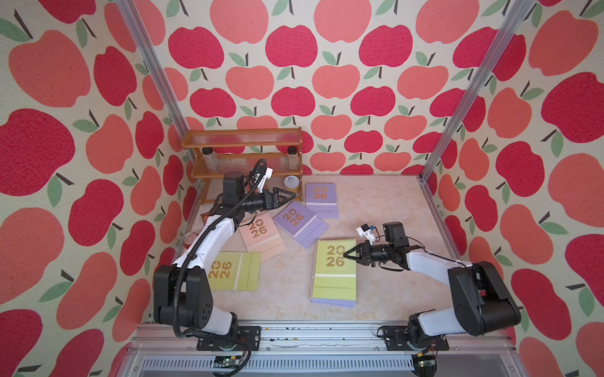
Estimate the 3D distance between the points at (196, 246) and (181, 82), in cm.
72.2
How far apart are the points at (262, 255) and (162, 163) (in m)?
0.54
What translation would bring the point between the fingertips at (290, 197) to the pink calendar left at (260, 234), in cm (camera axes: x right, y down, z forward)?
-13.9, 16.2, 21.2
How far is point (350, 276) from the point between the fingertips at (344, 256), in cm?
8.0
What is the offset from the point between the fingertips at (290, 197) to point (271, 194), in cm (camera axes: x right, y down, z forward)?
-5.3, -0.8, -8.1
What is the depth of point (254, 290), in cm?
85.5
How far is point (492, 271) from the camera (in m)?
0.47
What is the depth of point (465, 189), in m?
0.96
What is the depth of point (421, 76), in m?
0.89
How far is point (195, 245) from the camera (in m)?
0.49
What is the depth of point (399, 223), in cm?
75.0
